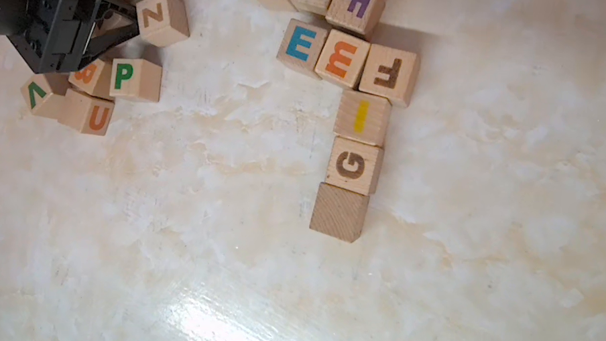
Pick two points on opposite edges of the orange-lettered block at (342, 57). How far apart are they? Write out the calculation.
Actual span ≈ 3.1 cm
Opposite edges: (333, 81), (351, 35)
Apparent span = √((351 − 333)² + (81 − 35)²) = 49 px
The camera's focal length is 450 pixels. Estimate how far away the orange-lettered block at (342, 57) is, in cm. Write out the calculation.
Depth = focal length × actual span ÷ apparent span = 450 × 3.1 ÷ 49 = 28.5 cm
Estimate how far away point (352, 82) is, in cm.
29.5
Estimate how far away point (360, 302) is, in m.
0.306
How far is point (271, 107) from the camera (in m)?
0.347
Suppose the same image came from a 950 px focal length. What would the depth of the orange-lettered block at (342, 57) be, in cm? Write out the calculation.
Depth = focal length × actual span ÷ apparent span = 950 × 3.1 ÷ 49 = 60.1 cm
